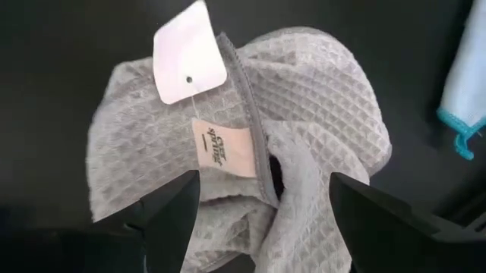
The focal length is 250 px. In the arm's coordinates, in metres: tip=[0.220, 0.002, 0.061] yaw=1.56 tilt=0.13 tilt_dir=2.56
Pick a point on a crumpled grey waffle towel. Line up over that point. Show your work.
Crumpled grey waffle towel: at (250, 114)
Going straight down, the gripper lands at: (264, 172)
Gap right in the image ≈ -0.006 m
Gap up in the image ≈ 0.027 m
Image right, in the arm's axes = (cos(yaw), sin(yaw)) = (cos(1.56), sin(1.56)) = (0.011, 1.000)
Image up, in the arm's axes = (-sin(yaw), cos(yaw)) = (-1.000, 0.011)
Move = gap right × image right + gap up × image up = -0.006 × (0.011, 1.000) + 0.027 × (-1.000, 0.011) = (-0.027, -0.006) m
Target = tip + move = (0.220, 0.002) + (-0.027, -0.006) = (0.193, -0.004) m
Distance to move = √((-0.027)² + (-0.006)²) = 0.028 m
Lined up to begin with (within 0.02 m)? 0.028 ≥ 0.02, so no
